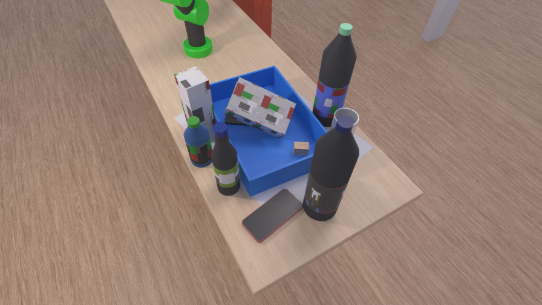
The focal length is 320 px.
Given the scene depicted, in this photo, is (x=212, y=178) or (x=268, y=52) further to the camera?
(x=268, y=52)

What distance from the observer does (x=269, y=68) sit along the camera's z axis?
40.77 inches

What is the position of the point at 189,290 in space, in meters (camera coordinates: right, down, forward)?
(-0.333, 0.560, 1.283)

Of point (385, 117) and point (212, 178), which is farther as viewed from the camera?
point (385, 117)

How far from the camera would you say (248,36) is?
1.281 metres

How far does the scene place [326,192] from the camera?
67.6 cm

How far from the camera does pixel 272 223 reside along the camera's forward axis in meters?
0.770

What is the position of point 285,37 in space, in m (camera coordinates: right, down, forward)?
(0.109, -0.886, 2.427)

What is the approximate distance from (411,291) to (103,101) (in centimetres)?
195.1

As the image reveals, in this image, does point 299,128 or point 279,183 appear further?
point 299,128

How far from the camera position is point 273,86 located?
1089 mm

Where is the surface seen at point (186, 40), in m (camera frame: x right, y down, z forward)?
(-0.318, -0.423, 1.191)

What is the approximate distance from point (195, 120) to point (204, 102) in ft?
0.259

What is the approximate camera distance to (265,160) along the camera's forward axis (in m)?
0.892

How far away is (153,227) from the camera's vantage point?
1444 mm

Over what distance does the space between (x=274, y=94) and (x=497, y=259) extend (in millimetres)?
1278

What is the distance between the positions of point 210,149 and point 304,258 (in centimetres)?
36.8

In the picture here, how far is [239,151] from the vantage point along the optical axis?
0.909 meters

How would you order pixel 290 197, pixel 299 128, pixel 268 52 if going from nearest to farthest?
pixel 290 197 → pixel 299 128 → pixel 268 52

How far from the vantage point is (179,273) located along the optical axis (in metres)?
1.322

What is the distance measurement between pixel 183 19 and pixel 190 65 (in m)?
0.156

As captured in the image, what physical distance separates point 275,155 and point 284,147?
0.039 m

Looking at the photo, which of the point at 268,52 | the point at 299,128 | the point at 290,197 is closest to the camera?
the point at 290,197
